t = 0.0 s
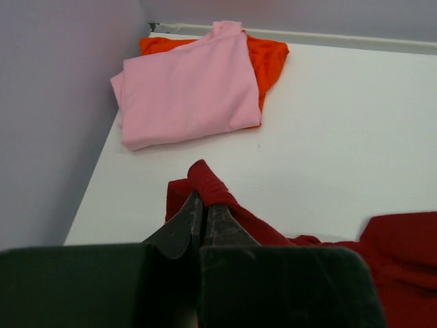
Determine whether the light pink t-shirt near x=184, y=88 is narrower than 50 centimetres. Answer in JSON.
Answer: {"result": true}
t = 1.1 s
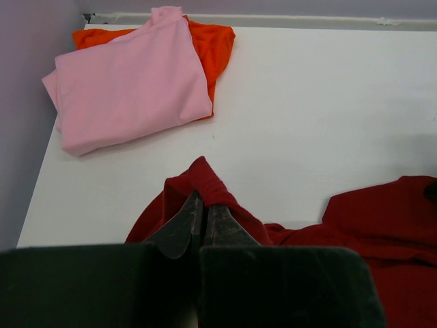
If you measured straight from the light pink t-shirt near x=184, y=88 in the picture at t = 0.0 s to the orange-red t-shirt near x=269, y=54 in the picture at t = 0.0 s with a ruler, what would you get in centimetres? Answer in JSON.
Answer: {"result_cm": 17.9}
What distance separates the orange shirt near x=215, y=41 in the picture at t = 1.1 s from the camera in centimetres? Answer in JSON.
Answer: {"result_cm": 47.0}
